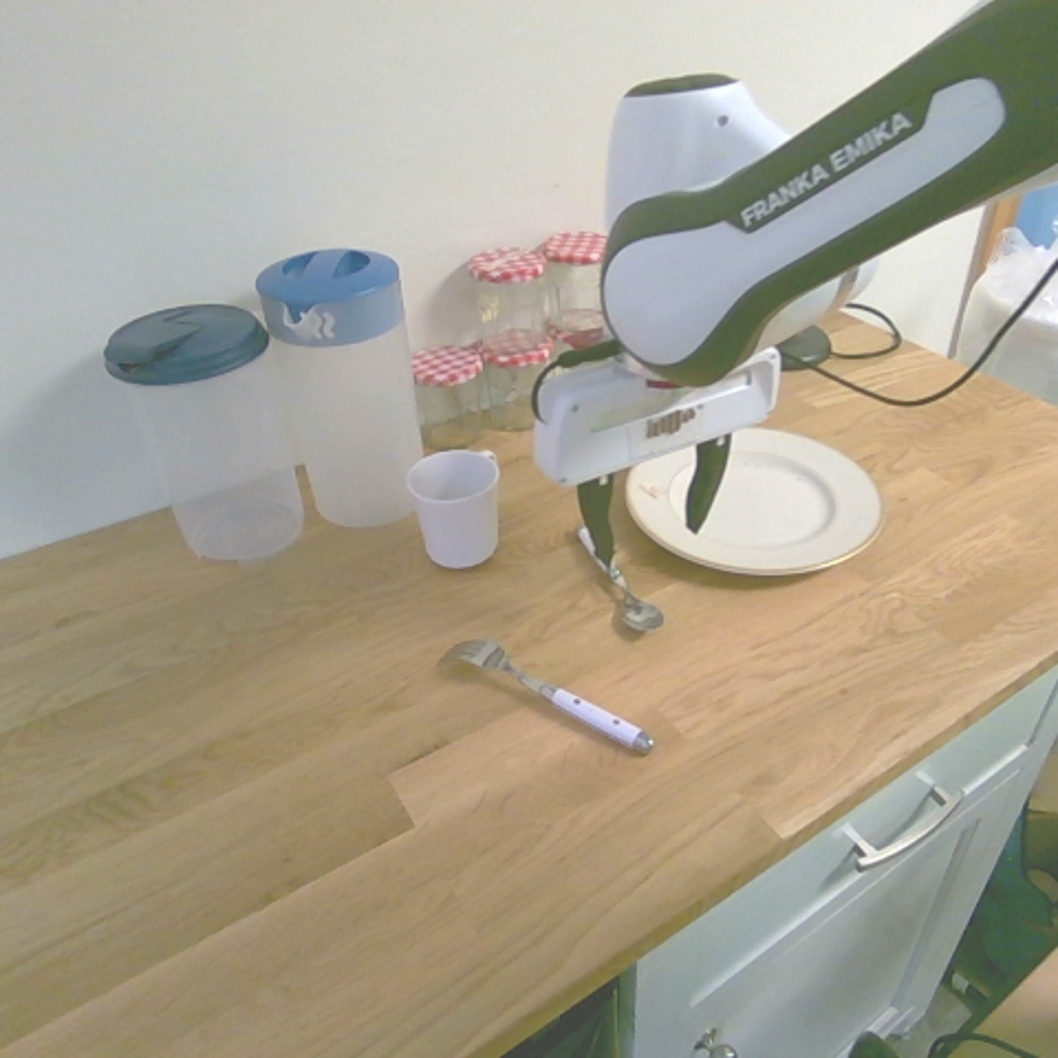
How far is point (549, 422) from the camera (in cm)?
59.1
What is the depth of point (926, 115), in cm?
33.2
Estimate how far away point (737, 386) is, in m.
0.653
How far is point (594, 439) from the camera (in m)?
0.609
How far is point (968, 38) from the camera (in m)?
0.318
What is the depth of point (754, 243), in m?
0.394
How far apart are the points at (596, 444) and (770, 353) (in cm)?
14.8
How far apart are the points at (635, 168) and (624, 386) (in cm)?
14.2
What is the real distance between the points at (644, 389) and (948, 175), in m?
0.291
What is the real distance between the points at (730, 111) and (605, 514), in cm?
29.4
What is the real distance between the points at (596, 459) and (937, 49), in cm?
34.6
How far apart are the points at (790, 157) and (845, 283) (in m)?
0.127
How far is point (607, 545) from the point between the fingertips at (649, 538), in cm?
5.3
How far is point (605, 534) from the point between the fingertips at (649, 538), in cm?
6.0
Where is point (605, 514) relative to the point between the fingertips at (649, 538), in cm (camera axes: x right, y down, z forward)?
-3.8, -1.9, -5.9
